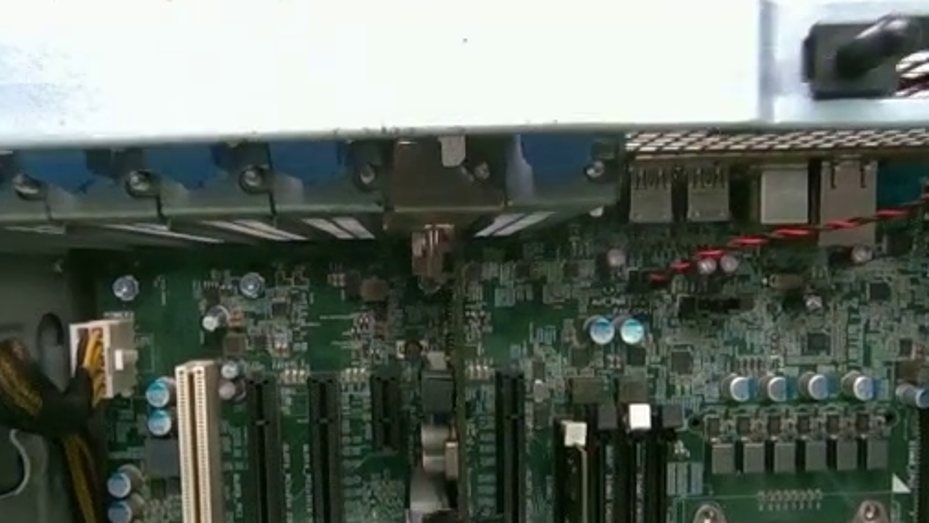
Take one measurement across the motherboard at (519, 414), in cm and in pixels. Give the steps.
Real size ≈ 26.7 cm
Opposite edges: (131, 396), (921, 434)
Size in the image = √((921 − 131)² + (434 − 396)²) = 791 px
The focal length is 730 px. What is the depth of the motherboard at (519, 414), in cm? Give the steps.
Depth = focal length × real size / size in the image = 730 × 26.7 / 791 = 24.6 cm
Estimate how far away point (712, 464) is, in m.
0.238
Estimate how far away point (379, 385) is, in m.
0.235
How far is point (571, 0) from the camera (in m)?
0.087
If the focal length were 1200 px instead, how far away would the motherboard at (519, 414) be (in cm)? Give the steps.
Depth = focal length × real size / size in the image = 1200 × 26.7 / 791 = 40.5 cm
